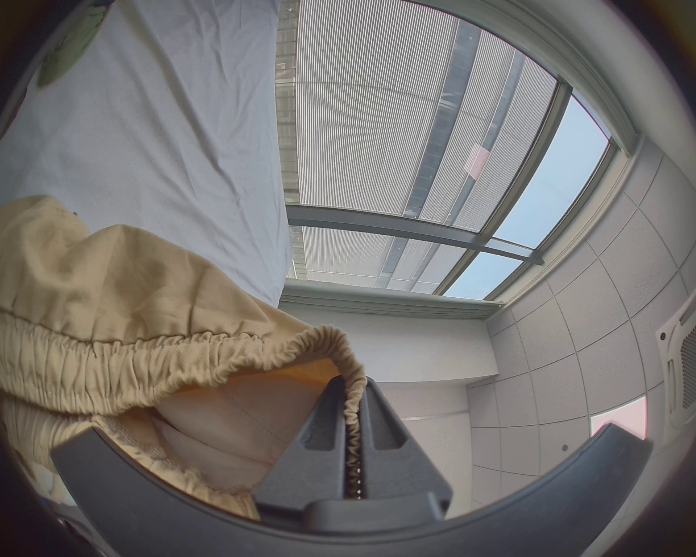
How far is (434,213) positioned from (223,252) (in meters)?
1.431

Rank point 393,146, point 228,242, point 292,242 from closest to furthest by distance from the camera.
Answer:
point 228,242 < point 393,146 < point 292,242

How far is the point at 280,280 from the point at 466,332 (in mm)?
2414

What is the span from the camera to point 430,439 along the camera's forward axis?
6.433 feet

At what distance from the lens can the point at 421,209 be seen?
1343 millimetres

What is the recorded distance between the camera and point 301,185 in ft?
4.025

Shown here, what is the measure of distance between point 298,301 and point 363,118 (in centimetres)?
172.7

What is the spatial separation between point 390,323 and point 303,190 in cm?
170.9

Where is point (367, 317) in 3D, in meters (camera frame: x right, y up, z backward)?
(0.241, -0.451, -2.201)

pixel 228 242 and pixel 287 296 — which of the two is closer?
pixel 228 242

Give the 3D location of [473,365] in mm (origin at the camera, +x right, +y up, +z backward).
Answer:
(1599, -1098, -1980)

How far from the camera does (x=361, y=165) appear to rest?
1102mm

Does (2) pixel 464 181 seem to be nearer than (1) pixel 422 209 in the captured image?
Yes

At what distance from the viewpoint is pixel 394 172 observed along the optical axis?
1.127 m

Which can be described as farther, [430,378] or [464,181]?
[430,378]

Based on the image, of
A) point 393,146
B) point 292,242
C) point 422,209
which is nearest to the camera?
point 393,146

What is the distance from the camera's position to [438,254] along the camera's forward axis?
5.337ft

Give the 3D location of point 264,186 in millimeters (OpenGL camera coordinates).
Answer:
(-398, 443, -804)

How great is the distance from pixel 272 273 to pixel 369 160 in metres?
0.936

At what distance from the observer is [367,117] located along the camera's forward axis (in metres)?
0.854

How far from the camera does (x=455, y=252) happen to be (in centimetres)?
159.7

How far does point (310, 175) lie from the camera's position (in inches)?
45.88

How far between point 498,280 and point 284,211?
251.8 centimetres
